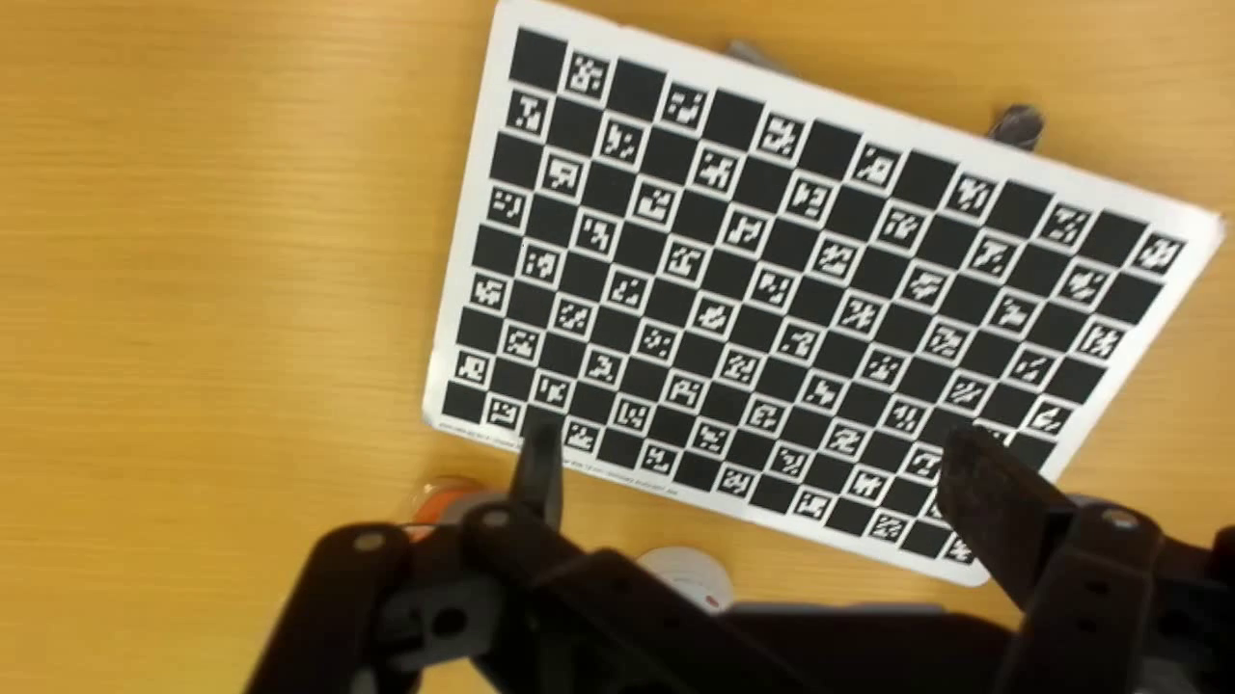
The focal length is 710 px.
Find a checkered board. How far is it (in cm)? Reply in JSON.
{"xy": [778, 280], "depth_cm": 30.6}
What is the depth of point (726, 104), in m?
0.277
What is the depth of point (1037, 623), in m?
0.085
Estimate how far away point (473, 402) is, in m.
0.348
